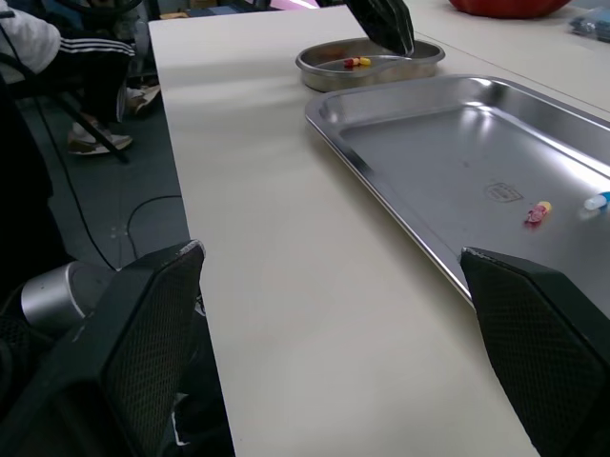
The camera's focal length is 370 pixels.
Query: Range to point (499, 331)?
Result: 8.2 cm.
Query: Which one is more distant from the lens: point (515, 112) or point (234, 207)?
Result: Point (515, 112).
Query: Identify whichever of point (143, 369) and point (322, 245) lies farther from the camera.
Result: Point (322, 245).
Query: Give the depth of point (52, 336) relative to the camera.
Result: 31.8 cm.
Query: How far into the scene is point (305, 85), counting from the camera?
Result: 40.9 cm.
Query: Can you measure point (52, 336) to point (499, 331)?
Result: 35.9 cm.
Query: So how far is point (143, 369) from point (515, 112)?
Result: 37.9 cm.
